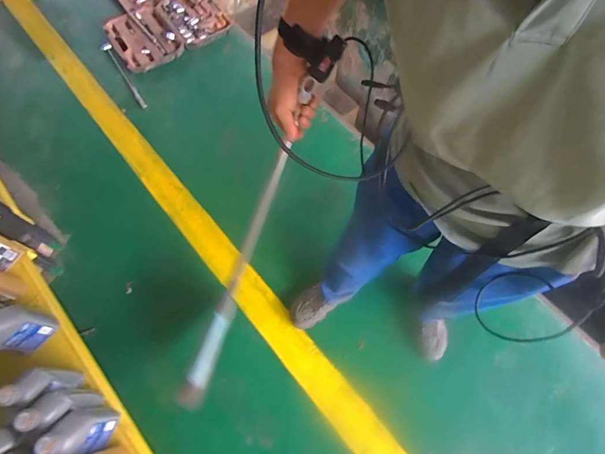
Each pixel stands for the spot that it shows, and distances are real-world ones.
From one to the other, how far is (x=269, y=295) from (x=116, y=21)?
163.2 cm

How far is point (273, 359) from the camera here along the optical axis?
4.119 ft

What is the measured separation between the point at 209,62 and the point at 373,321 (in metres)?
1.476

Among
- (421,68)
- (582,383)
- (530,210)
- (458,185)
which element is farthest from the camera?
(582,383)

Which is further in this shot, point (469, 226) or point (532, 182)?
point (469, 226)

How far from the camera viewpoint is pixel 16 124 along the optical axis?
155.4cm

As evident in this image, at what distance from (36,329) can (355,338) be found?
3.024 ft

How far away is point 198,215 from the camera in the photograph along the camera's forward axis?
1426 millimetres

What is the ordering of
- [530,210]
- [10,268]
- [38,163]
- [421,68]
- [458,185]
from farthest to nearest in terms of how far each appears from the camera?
[38,163], [10,268], [458,185], [530,210], [421,68]

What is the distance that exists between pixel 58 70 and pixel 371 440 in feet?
7.072

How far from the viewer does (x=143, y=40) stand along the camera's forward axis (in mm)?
1732

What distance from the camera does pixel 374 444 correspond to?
108.4 centimetres

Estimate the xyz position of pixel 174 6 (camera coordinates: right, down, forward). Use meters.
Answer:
(-0.667, -1.148, 1.844)

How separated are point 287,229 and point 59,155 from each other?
1.061 metres

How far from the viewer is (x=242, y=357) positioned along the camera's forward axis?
4.137 ft

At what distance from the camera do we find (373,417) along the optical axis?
111.6cm

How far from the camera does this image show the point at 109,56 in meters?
1.770

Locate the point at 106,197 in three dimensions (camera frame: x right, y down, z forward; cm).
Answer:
(-83.6, -12.4, 151.6)

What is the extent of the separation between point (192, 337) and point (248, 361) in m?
0.234

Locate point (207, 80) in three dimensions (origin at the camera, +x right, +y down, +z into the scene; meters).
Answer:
(-0.468, -0.730, 1.754)

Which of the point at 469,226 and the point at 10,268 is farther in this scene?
the point at 10,268

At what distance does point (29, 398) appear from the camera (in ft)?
2.479

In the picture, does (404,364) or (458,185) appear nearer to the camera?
(458,185)
